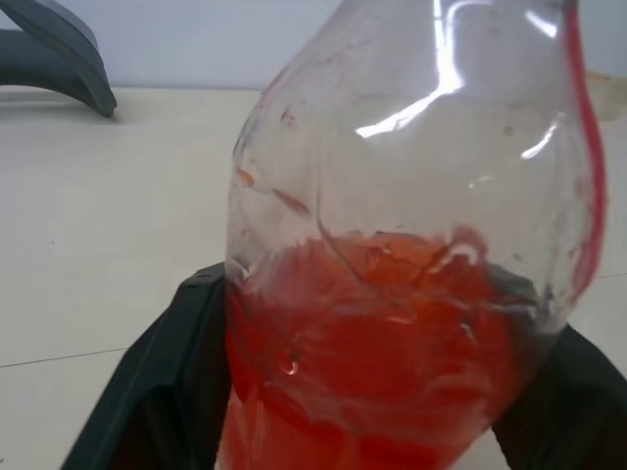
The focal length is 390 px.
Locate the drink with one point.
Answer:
[373,332]

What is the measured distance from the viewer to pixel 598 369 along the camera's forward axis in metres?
0.067

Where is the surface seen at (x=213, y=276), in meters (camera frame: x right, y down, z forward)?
(-0.020, 0.008, 0.078)

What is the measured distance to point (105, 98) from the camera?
1.106ft

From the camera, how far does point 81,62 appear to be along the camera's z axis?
0.311m

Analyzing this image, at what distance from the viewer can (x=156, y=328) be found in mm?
66

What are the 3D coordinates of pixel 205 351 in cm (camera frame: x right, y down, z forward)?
(-1.8, 1.9, 6.5)

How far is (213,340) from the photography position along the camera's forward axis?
68 mm

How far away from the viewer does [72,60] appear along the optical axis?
1.013 feet

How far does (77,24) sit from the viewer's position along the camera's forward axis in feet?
1.014

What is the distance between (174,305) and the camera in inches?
2.79
